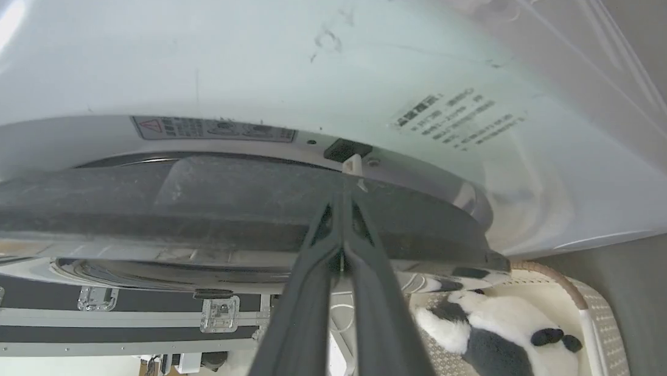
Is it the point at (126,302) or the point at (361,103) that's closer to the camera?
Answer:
point at (361,103)
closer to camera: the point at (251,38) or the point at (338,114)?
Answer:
point at (251,38)
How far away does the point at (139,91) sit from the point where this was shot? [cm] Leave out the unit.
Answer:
9
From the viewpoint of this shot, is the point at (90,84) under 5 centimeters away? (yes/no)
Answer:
No
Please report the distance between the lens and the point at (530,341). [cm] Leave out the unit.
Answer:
39
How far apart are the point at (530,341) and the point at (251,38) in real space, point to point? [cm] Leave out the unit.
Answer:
49
